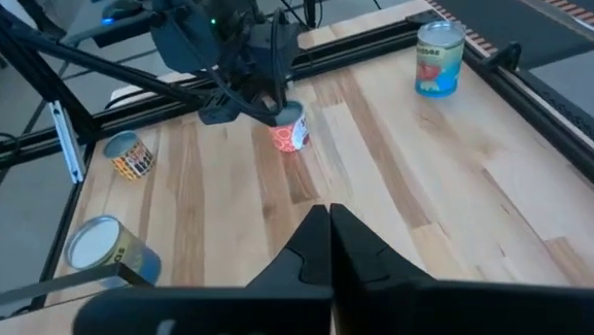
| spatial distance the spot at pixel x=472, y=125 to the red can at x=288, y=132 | 10.8 inches |
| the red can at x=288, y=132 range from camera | 20.1 inches |
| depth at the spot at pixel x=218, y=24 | 12.9 inches |
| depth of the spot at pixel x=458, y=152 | 18.8 inches |
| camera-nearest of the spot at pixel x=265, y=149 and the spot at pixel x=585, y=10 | the spot at pixel x=265, y=149 |
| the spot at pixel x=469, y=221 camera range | 16.0 inches |
